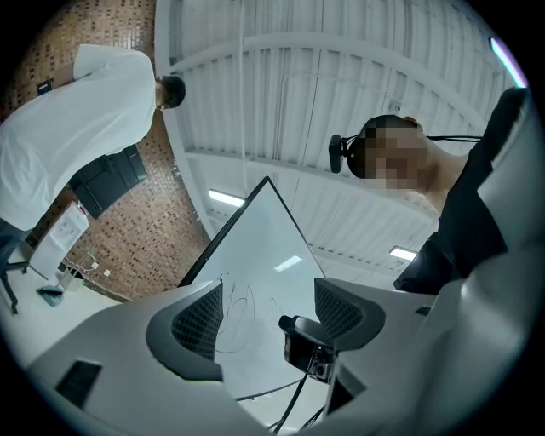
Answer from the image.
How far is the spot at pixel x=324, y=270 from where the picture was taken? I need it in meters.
3.407
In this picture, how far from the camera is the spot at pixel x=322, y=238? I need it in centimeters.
255.2
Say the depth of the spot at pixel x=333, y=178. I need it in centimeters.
152.4
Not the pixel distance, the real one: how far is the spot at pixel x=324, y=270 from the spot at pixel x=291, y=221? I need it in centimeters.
339.9
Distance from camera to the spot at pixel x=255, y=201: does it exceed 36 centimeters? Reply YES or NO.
YES.
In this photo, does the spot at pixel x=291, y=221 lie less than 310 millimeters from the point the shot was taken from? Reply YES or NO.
NO.
